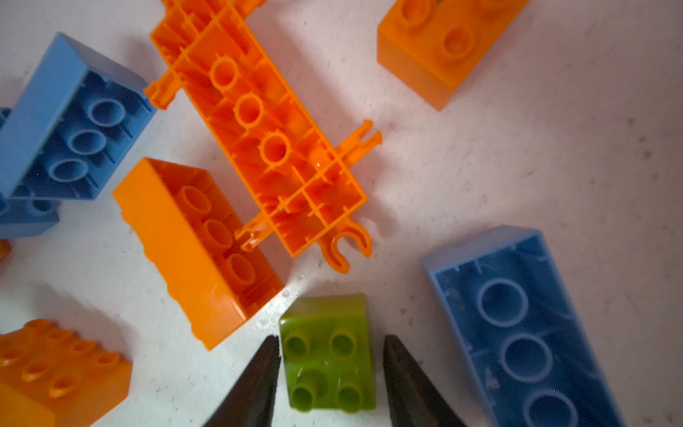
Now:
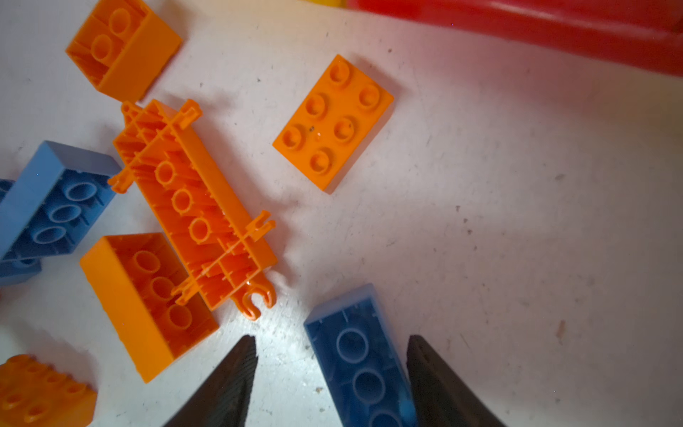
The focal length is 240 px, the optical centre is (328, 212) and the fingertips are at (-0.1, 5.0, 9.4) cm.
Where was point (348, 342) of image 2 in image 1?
[491, 299]
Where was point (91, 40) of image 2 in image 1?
out of view
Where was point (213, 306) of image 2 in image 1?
[295, 252]
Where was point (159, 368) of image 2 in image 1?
[227, 331]
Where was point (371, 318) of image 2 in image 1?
[537, 263]
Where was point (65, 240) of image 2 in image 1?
[86, 182]
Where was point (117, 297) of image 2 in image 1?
[166, 238]
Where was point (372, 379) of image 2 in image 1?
[532, 349]
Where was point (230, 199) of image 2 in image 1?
[308, 114]
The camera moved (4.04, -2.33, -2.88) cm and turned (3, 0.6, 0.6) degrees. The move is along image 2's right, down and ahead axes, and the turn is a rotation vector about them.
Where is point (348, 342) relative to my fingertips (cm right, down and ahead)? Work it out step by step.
Match in image 1: (491, 299)
Lens distortion: small
Corrected for the turn = (491, 299) rotated by (-3, -0.6, -0.6) degrees = (492, 311)
Disparity in x = 492 - 348 = 144 px
Pixels from centre = 492 - 328 = 164 px
Depth = (focal length · move right - pixels from centre · move ahead) / disparity = (240 · 4.04 - 164 · (-2.88)) / 144 = (969.6 - (-472.32)) / 144 = 1441.92 / 144 = 10.0 cm
Right of the camera ≈ 0.9 cm
Down from the camera ≈ 5.1 cm
From the fingertips = (right, down, depth) - fingertips = (0.9, 5.1, 10.0) - (-0.1, 5.0, 9.4) = (1.0, 0.1, 0.6) cm
Between the fingers? yes
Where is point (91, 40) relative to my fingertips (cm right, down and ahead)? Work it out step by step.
Match in image 1: out of view, so can't triangulate
Depth ≈ 13.1 cm
Right of the camera ≈ -13.0 cm
Down from the camera ≈ -8.9 cm
From the fingertips = (right, down, depth) - fingertips = (-13.0, -8.9, 13.1) - (-0.1, 5.0, 9.4) = (-12.9, -13.9, 3.7) cm
Between the fingers? no
